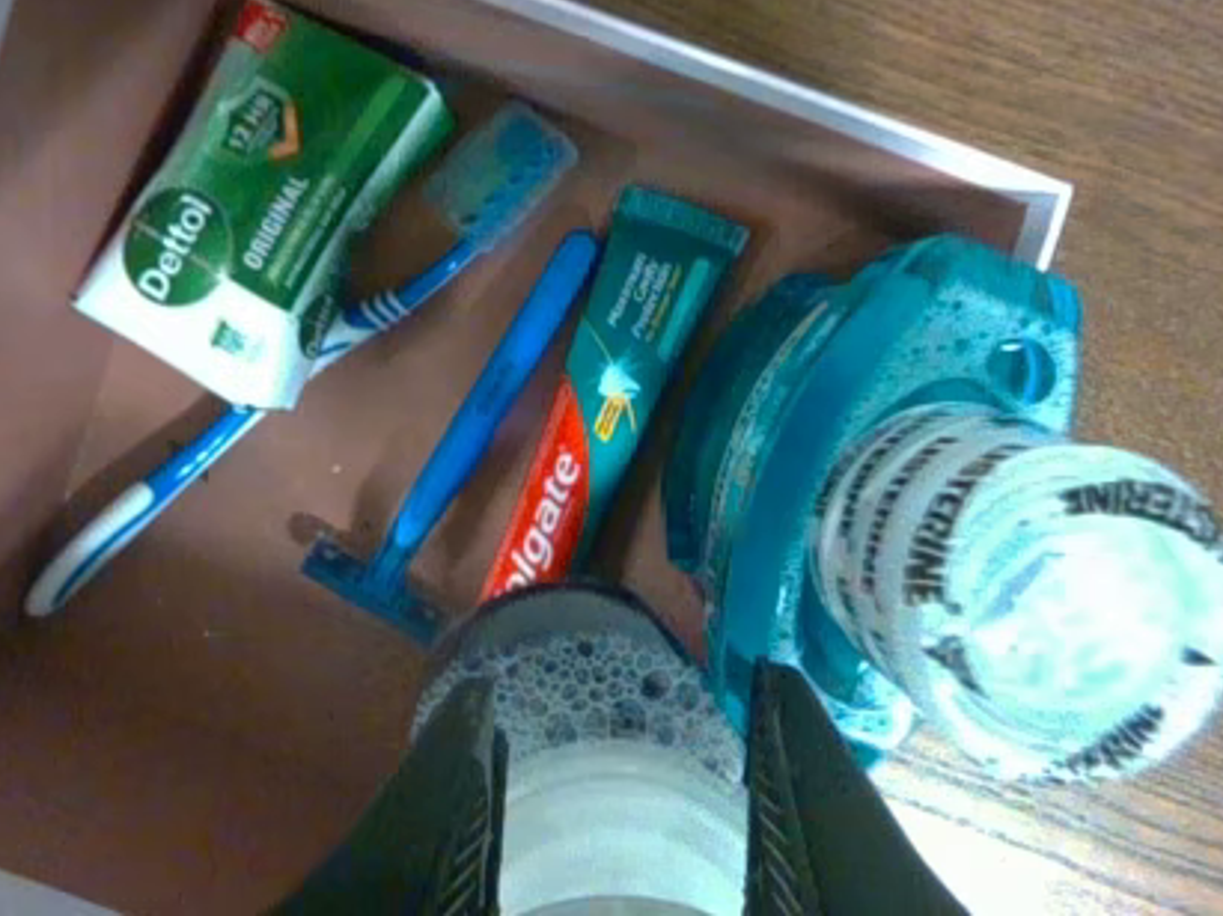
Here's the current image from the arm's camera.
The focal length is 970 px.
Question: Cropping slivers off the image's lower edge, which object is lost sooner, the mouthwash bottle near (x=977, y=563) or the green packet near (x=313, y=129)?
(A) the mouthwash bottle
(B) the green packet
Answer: (A)

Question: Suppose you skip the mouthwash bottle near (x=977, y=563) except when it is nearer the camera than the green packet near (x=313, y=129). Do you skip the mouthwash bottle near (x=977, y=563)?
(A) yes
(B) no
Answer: (B)

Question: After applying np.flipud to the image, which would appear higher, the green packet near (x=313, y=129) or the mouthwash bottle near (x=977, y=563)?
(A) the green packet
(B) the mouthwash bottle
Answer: (B)

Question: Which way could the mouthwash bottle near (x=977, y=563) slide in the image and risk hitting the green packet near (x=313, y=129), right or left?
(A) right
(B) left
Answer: (B)

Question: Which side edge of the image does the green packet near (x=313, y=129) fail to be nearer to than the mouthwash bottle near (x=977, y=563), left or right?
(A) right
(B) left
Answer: (A)

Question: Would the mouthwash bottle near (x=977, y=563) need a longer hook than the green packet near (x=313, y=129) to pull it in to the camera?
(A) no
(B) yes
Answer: (A)

